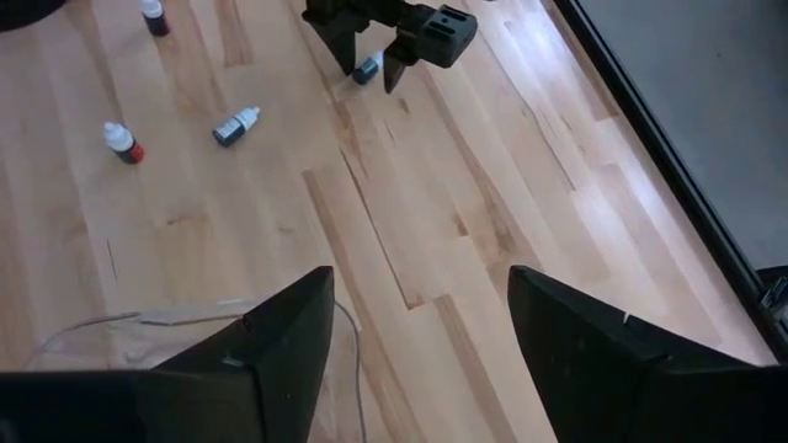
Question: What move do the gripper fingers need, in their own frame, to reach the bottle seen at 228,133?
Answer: Left 15.7 cm / up 0.2 cm / forward 26.4 cm

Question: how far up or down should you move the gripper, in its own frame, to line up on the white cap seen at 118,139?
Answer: Up 0.4 cm

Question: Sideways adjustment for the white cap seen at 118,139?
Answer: Left 22.7 cm

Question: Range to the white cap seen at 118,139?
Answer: About 31.4 cm

